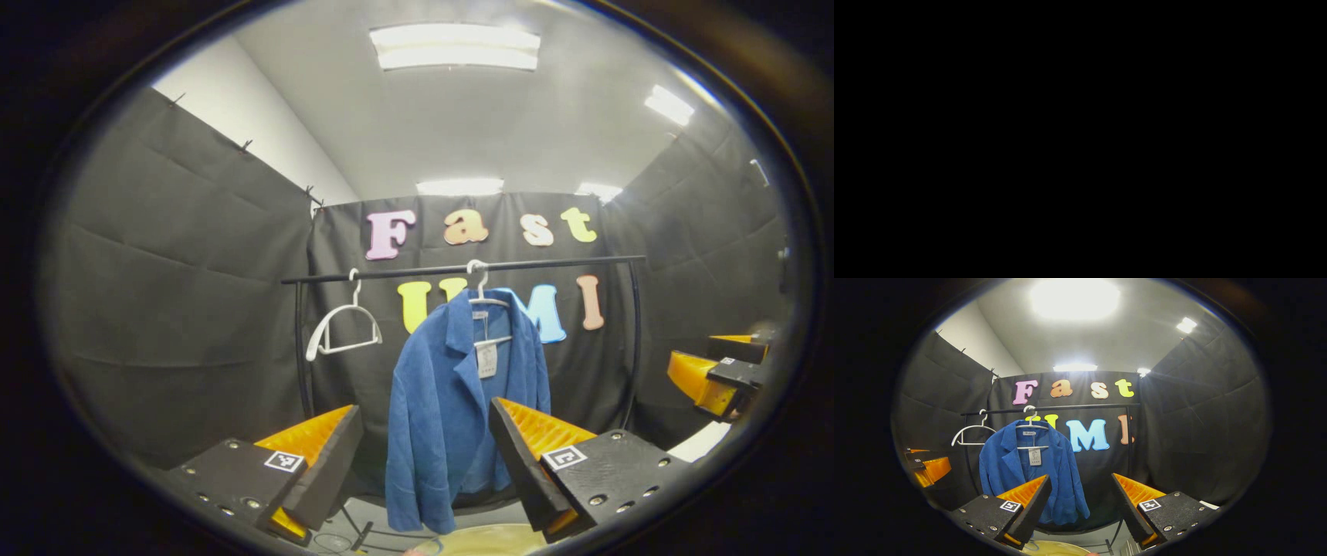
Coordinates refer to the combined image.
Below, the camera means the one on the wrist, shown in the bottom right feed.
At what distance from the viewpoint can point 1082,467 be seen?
92.4cm

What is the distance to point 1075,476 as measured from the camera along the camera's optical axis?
532mm

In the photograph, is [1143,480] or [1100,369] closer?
[1143,480]

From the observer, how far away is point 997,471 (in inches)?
12.79

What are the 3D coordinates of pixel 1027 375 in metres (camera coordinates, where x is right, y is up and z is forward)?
(-0.626, 0.577, 1.253)

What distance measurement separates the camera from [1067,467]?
0.513m

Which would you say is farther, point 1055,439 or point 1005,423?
point 1005,423

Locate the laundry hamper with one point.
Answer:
(1053, 548)

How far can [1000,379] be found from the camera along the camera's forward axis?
1.198 metres

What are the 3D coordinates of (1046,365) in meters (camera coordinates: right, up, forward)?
(-0.875, 1.541, 2.712)

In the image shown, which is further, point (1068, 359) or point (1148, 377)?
point (1068, 359)

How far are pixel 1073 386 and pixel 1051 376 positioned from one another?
299mm

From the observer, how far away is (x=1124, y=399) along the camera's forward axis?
1.173 metres

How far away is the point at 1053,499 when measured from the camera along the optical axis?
0.436 m

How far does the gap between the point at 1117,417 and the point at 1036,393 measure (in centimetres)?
83.2

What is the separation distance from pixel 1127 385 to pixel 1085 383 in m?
0.464

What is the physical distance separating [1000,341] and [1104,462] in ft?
9.688

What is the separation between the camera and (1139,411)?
3.608 feet
